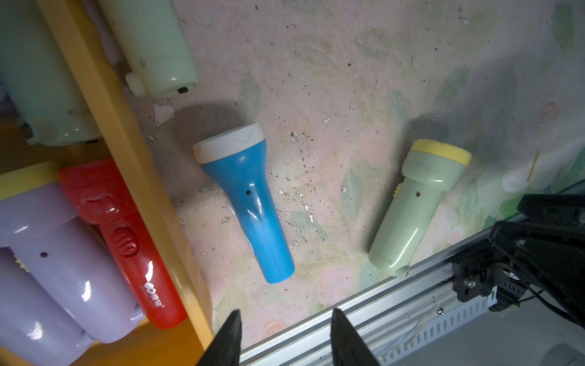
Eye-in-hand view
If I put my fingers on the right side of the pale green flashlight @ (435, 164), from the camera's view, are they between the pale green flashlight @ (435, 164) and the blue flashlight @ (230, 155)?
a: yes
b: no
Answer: b
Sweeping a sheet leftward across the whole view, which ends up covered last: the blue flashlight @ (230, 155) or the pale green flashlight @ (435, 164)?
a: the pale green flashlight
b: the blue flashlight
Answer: b
